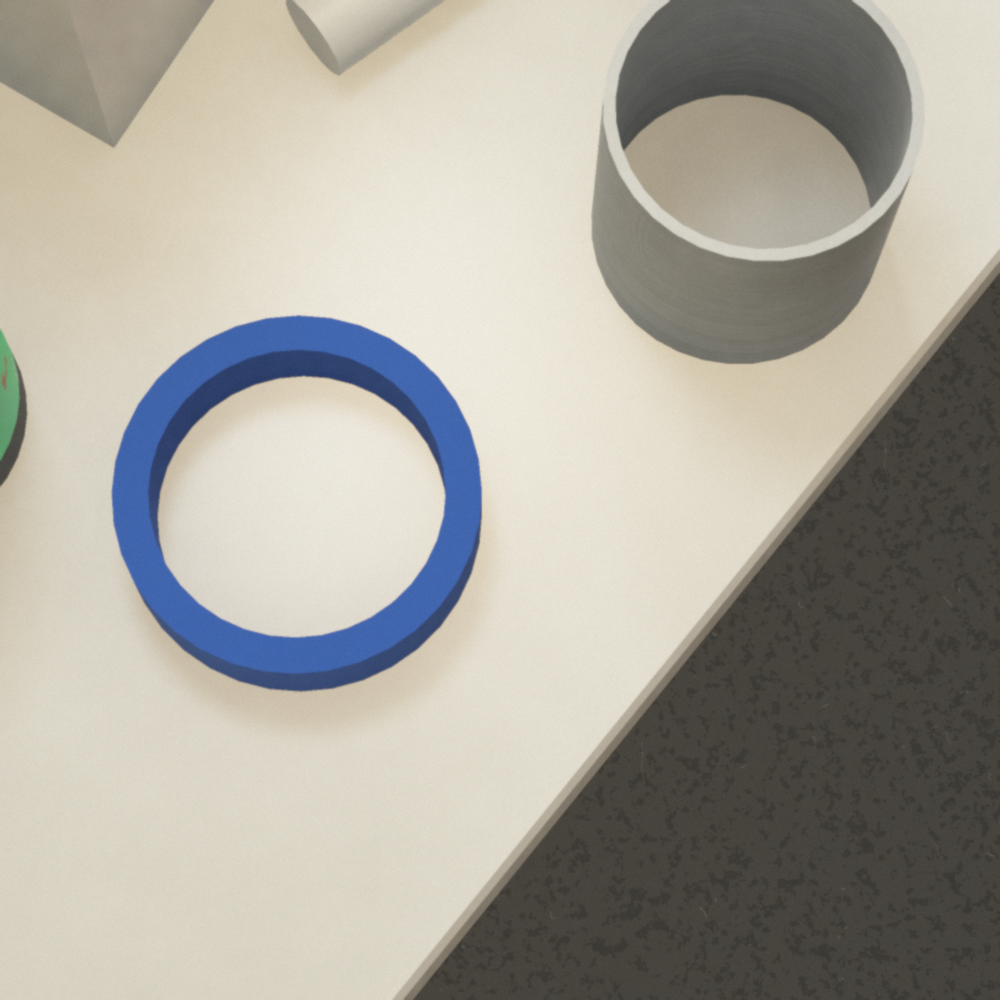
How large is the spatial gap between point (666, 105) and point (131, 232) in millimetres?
148

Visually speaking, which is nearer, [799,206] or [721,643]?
[799,206]

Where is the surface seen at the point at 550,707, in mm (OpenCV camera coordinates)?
(13, 54, 782)

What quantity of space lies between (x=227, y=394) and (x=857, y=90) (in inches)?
7.21

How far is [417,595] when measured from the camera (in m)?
0.765

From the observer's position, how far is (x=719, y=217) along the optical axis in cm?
81.2

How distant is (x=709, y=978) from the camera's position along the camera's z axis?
145.1 cm

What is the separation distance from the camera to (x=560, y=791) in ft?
2.548

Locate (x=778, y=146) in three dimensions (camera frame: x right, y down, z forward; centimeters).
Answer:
(7.5, -9.6, 81.7)

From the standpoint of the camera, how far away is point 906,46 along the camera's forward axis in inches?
29.07

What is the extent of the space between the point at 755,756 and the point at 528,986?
0.158 m

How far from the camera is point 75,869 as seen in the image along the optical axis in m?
0.771

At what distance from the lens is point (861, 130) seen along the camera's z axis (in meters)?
0.796

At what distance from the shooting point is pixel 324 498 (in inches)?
31.33

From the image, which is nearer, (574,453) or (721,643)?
(574,453)

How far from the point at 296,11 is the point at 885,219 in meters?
0.178

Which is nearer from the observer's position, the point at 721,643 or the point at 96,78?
the point at 96,78

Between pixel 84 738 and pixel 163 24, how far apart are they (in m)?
0.190

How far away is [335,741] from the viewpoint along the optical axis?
78.0 cm

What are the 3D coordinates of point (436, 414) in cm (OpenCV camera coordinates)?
(-1.6, -2.2, 77.7)

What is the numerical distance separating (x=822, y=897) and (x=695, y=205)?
0.710 metres
